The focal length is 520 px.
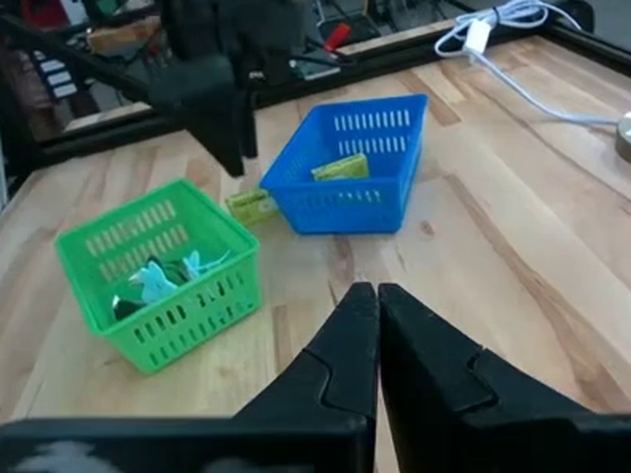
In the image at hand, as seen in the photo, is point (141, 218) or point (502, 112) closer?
point (141, 218)

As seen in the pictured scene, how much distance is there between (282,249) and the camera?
0.425 m

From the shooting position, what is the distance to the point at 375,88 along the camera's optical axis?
67.2 cm

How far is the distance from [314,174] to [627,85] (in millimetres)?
340

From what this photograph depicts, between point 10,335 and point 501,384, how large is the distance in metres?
0.447

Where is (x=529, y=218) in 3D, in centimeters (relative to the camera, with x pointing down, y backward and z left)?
(-1.3, -37.8, -16.0)

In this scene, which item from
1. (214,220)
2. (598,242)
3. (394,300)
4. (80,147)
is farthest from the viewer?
(80,147)

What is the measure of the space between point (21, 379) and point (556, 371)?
351mm

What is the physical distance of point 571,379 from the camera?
0.264 metres

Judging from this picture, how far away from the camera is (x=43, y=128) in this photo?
2.472ft

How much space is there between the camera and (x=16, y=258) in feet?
1.721

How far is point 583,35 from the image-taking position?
627 millimetres

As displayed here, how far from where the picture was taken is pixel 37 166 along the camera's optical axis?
730 mm

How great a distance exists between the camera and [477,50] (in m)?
0.634

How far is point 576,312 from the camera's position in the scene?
297 millimetres

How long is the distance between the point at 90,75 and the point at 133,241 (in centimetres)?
36.0

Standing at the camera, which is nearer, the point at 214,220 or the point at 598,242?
the point at 598,242

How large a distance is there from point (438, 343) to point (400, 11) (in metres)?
3.670

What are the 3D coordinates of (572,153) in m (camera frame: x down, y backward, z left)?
(-0.071, -0.434, -0.222)

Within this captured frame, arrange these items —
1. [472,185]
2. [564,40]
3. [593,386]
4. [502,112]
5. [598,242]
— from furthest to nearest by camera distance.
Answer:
[564,40] > [502,112] > [472,185] > [598,242] > [593,386]

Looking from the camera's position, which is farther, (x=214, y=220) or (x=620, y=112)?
(x=620, y=112)

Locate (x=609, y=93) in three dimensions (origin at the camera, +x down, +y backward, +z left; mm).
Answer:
(-145, -507, -298)

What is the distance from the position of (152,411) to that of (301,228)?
17.7cm
